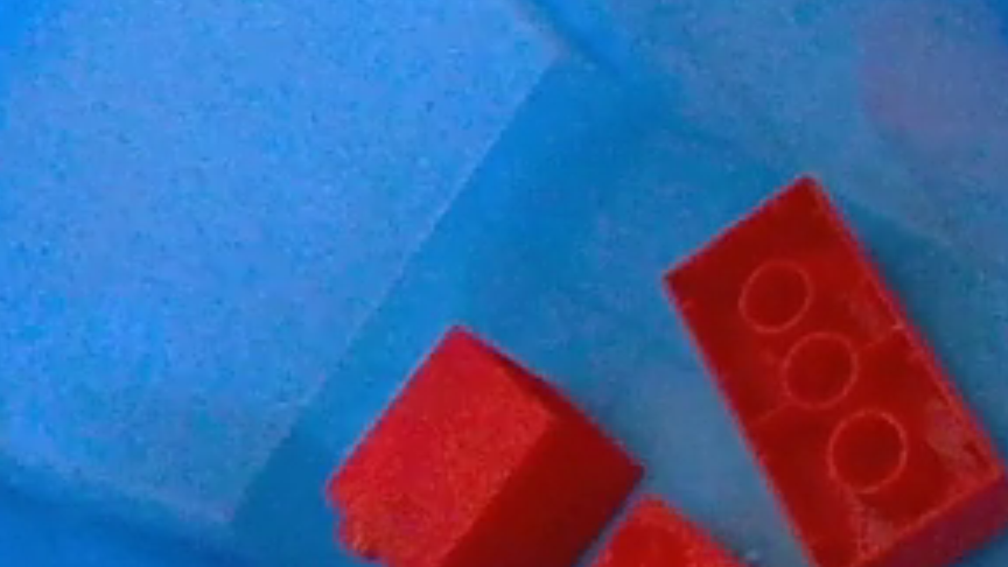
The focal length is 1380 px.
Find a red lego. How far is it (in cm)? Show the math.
Pixel: (880, 467)
Edges: (754, 453), (923, 340)
Apparent size = √((923 − 754)² + (453 − 340)²) = 203 px
True size ≈ 3.2 cm
Depth = focal length × true size / apparent size = 1380 × 3.2 / 203 = 21.8 cm
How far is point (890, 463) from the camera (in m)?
0.215
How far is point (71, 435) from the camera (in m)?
0.265
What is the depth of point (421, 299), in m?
0.299
